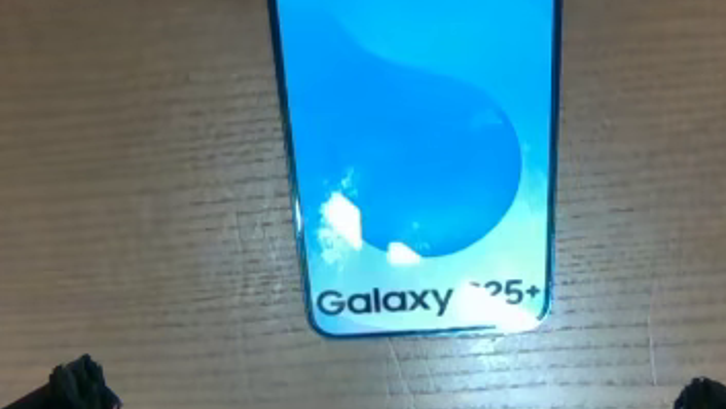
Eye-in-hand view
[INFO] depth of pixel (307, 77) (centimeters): 17.7
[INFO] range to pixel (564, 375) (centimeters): 22.6
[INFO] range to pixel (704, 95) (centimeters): 18.7
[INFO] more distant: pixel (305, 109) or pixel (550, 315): pixel (550, 315)
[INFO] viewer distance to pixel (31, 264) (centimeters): 20.9
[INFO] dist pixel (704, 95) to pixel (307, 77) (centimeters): 11.3
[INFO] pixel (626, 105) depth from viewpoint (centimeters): 18.8
